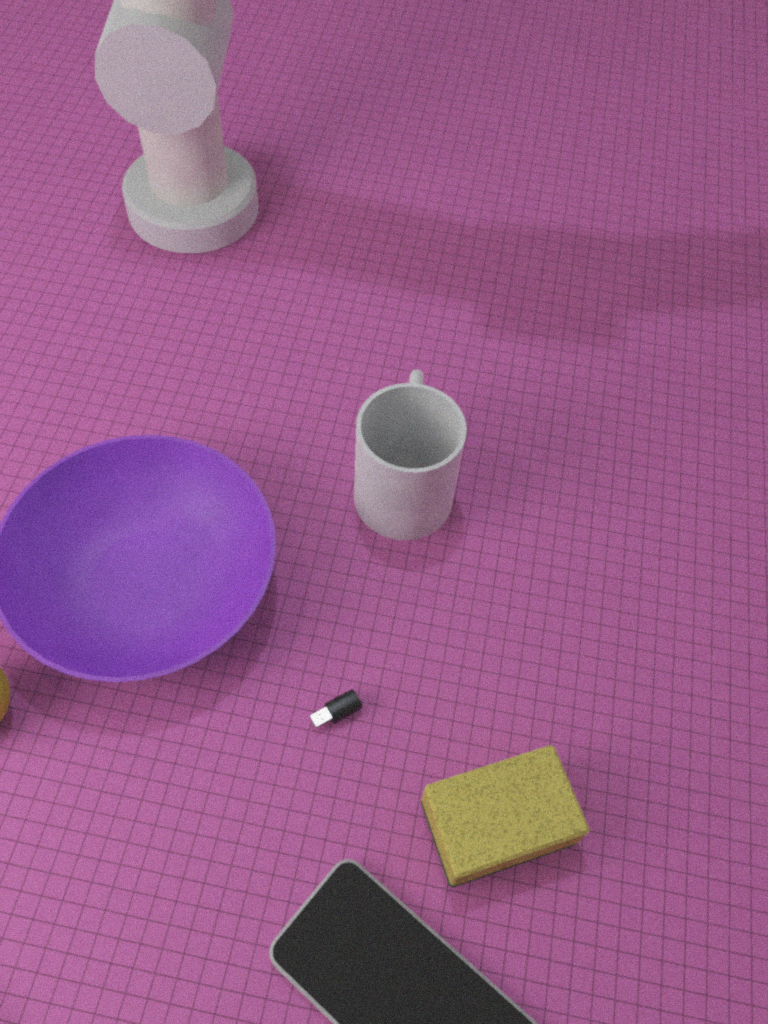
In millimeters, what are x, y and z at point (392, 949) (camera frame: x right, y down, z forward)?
(5, 255, 542)

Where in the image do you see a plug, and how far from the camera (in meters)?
(337,709), 0.610 meters

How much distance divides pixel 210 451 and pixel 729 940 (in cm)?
46.2

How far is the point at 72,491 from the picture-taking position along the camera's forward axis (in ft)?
2.198

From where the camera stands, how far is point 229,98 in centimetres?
95.7

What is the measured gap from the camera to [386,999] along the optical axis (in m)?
0.528

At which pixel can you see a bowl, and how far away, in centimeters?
(134, 558), 67.2 centimeters

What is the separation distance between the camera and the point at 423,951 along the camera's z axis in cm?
54.2

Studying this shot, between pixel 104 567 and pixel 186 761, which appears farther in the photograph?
pixel 104 567

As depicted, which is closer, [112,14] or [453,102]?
[112,14]

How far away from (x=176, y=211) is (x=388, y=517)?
357mm

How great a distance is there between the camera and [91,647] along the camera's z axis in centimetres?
62.6

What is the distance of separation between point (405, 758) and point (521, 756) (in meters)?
0.079

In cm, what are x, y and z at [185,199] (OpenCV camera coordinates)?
(-17.4, -27.4, 81.4)

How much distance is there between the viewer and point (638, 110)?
0.977m

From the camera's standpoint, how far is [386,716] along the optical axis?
0.623 m

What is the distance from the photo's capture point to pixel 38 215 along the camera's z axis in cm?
85.6

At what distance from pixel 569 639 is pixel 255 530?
0.235 meters

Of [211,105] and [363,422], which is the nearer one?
[363,422]
